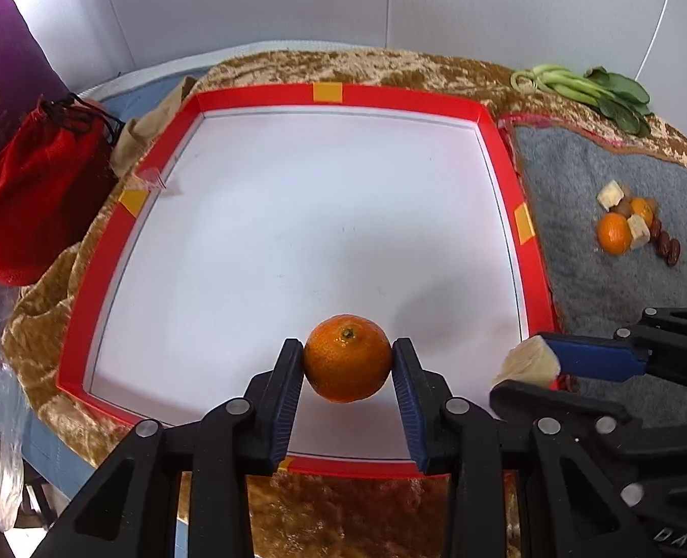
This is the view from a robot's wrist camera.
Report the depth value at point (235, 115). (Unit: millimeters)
~241 mm
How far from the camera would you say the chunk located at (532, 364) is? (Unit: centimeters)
~10.5 cm
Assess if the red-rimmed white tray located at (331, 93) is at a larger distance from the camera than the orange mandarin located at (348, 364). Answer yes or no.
yes
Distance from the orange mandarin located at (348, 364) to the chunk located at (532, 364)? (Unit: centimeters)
~7.4 cm
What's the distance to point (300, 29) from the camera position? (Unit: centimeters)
~29.6 cm
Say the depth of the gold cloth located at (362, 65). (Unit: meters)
~0.271 m
